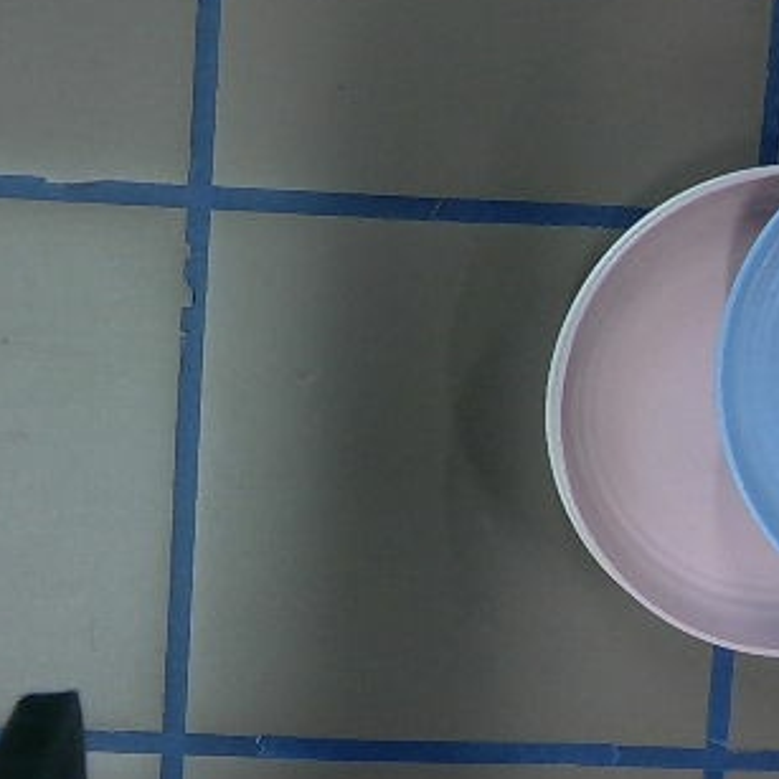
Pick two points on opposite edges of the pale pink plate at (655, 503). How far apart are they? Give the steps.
True size ≈ 19.0 cm
Opposite edges: (665, 205), (730, 647)
Size in pixels = √((730 - 665)² + (647 - 205)²) = 447 px
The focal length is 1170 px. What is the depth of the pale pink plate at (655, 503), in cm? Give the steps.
Distance from the camera = focal length × true size / size in pixels = 1170 × 19.0 / 447 = 49.7 cm
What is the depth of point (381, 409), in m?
0.51
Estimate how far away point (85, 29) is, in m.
0.49
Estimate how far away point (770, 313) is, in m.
0.47
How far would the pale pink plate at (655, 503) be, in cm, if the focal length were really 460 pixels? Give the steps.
Distance from the camera = focal length × true size / size in pixels = 460 × 19.0 / 447 = 19.6 cm
